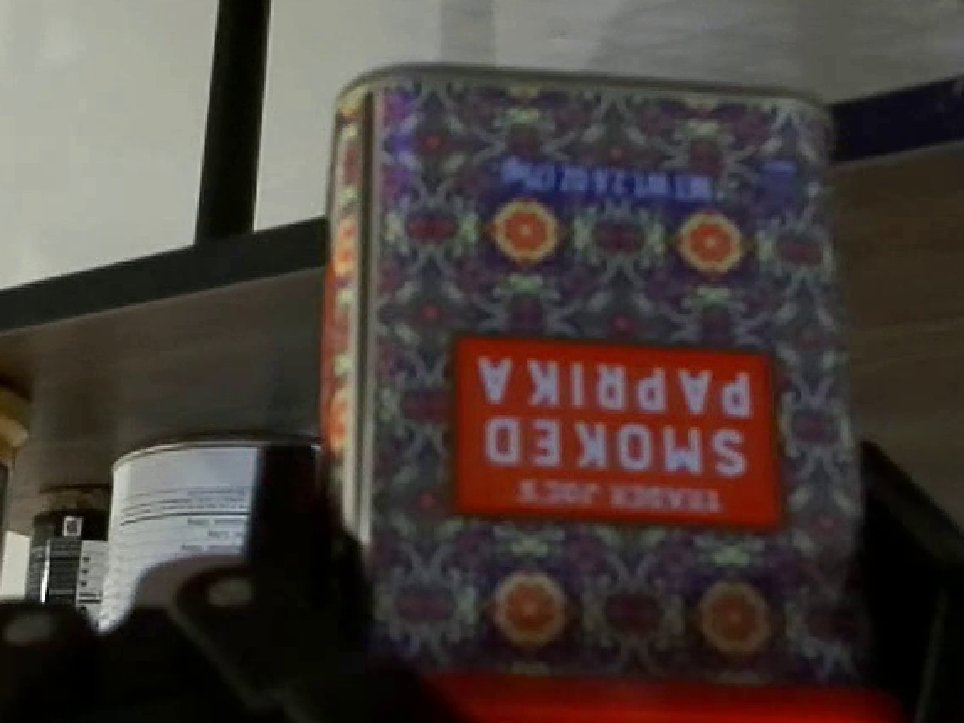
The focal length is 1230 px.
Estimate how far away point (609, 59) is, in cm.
75.1
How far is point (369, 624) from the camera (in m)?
0.123
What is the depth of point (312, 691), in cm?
9.8
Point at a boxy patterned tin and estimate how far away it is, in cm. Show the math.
Position in the image: (587, 436)
Edge pixels: (591, 674), (604, 80)
Span in pixels = √((604 − 591)² + (674 − 80)²) = 594 px
Real span ≈ 6.7 cm
Depth = focal length × real span / span in pixels = 1230 × 6.7 / 594 = 13.9 cm
